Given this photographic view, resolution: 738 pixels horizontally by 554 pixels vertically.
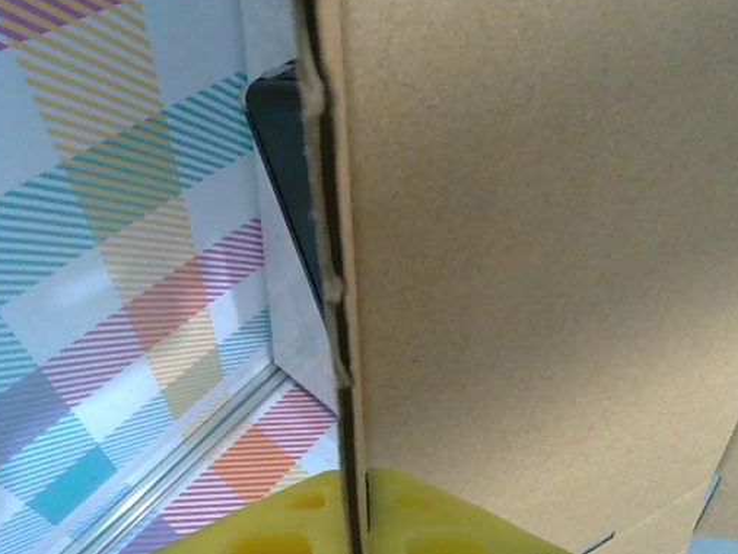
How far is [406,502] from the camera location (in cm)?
7.9

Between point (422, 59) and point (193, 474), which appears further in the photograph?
point (193, 474)

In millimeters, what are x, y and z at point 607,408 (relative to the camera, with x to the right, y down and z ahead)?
(58, 32, 141)

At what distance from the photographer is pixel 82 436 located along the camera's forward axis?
1.929ft

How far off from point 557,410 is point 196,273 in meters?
0.510

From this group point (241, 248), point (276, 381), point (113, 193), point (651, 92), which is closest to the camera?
point (651, 92)

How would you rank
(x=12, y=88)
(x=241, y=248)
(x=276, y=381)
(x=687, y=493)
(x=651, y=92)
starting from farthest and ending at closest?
(x=276, y=381) → (x=241, y=248) → (x=12, y=88) → (x=687, y=493) → (x=651, y=92)

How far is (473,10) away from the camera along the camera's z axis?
6.7 cm

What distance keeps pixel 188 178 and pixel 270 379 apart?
44.0 centimetres

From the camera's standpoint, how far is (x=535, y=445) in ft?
0.436

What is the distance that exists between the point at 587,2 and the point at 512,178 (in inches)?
0.96

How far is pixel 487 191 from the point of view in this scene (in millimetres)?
84

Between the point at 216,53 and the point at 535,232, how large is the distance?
41.1 cm

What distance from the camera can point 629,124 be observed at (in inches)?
3.58

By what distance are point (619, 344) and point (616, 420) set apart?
1.21 inches

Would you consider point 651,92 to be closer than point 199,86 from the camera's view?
Yes

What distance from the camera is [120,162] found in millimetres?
430

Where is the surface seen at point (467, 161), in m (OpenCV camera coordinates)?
(0.013, -0.016, 0.079)

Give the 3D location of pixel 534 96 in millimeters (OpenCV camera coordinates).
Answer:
(22, -24, 79)

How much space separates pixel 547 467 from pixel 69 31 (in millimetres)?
361

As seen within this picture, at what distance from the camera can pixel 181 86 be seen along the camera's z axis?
1.425ft

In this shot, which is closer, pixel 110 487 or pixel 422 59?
pixel 422 59

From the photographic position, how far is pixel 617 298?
0.381 ft
